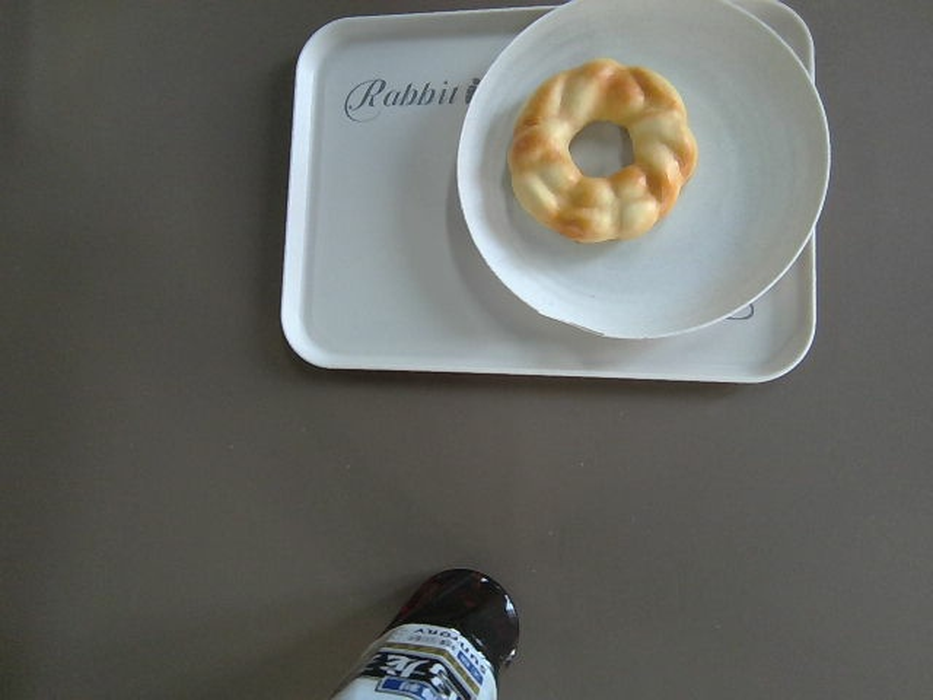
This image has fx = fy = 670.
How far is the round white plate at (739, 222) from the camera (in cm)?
36.4
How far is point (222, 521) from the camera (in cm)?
42.4
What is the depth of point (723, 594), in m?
0.372
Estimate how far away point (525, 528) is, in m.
0.393
